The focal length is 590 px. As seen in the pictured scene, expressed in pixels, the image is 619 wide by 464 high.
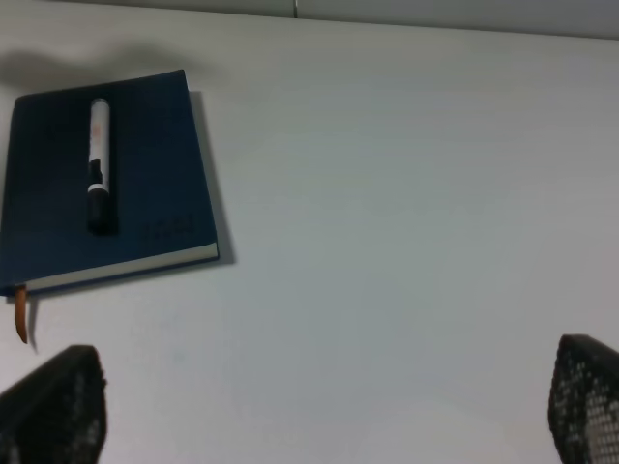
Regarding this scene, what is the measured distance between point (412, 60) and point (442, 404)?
0.359 meters

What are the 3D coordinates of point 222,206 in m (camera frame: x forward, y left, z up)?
(0.480, 0.072, 0.021)

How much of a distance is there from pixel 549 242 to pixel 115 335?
329 mm

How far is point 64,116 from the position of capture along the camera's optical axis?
0.523m

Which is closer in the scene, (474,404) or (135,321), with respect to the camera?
(474,404)

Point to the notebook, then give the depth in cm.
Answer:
[58, 193], 46.8 cm

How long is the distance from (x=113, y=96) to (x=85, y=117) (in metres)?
0.035

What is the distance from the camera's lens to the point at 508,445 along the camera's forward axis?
0.364 metres

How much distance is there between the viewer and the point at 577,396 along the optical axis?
116 mm

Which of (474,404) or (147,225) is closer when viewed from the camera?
(474,404)

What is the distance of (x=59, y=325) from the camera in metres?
0.413

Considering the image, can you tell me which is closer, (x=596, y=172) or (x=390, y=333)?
(x=390, y=333)

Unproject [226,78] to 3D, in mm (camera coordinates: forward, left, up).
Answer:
(579, 83, 150)

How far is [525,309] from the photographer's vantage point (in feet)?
1.386

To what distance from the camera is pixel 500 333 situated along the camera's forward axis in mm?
411

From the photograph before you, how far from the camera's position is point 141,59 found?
1.951 feet

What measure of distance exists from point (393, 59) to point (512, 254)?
0.252 meters

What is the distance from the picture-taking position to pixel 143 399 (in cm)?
38.0

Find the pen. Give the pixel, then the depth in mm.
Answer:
[98,164], 470 mm
